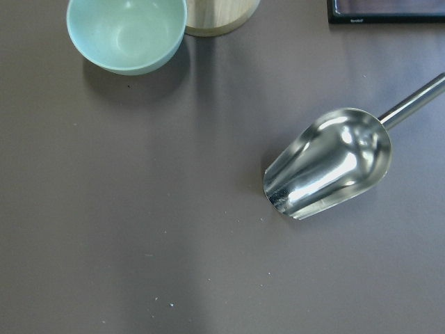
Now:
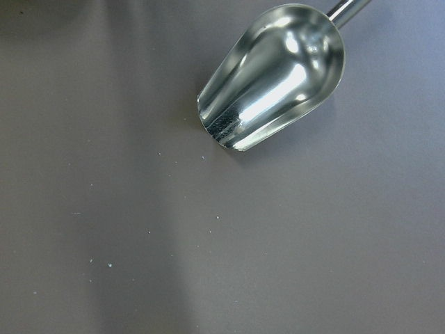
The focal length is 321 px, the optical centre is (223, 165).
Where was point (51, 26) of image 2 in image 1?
[151, 98]
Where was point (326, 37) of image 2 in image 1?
[375, 134]
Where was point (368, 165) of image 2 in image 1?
[403, 243]
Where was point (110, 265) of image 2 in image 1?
[171, 304]
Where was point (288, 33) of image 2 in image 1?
[345, 128]
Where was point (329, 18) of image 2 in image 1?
[379, 121]
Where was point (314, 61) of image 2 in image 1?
[364, 153]
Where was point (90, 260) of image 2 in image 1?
[155, 298]
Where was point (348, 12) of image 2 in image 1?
[396, 118]
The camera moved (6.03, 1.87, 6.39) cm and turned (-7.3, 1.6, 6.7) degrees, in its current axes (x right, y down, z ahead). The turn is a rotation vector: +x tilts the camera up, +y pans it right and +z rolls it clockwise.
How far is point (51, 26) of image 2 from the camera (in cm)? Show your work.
In image 1: (151, 98)
Lens distortion: small
With the camera's turn undone = (151, 98) rotated by (7.3, -1.6, -6.7) degrees = (129, 63)
Parallax in x = 129 - 51 = 78 px
Pixels from centre = 129 - 223 = -94 px
Depth = (focal length * move right - pixels from centre * move ahead) / parallax = (321 * 6.03 - (-94) * 6.39) / 78 = (1935.63 - (-600.66)) / 78 = 2536.29 / 78 = 32.5 cm
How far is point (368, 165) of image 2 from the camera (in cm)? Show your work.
In image 1: (403, 243)
Lens distortion: small
With the camera's turn undone = (403, 243) rotated by (7.3, -1.6, -6.7) degrees = (394, 180)
Parallax in x = 394 - 368 = 26 px
Pixels from centre = 394 - 223 = 171 px
Depth = (focal length * move right - pixels from centre * move ahead) / parallax = (321 * 6.03 - 171 * 6.39) / 26 = (1935.63 - 1092.69) / 26 = 842.94 / 26 = 32.4 cm
